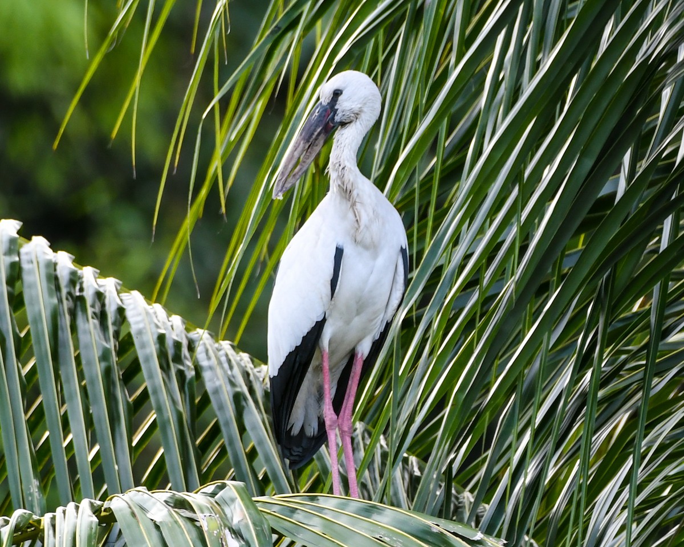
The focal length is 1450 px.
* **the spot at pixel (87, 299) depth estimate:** 195 cm
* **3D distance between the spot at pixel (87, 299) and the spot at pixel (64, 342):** 10 cm
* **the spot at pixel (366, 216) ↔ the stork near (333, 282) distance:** 11 cm
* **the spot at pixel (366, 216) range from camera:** 209 cm
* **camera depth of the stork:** 212 cm
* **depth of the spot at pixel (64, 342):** 187 cm
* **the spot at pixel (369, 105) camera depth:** 212 cm
